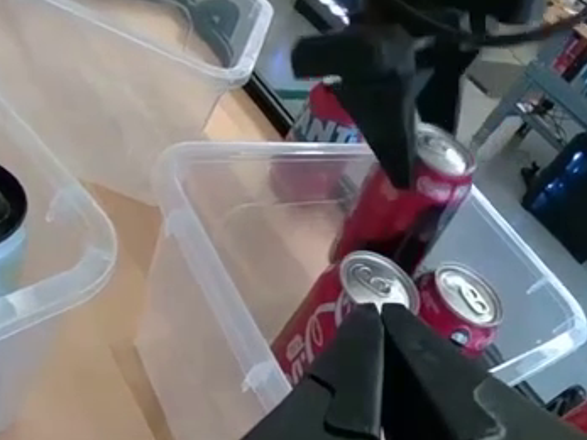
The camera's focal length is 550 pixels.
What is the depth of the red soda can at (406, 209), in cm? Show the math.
Real span ≈ 6.1 cm
Edge pixels: (366, 180), (440, 233)
Span in pixels = √((440 - 366)² + (233 - 180)²) = 91 px
Distance from the camera = focal length · real span / span in pixels = 550 · 6.1 / 91 = 36.9 cm
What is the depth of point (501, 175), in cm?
307.7
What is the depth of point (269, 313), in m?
0.44
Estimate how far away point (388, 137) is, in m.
0.33
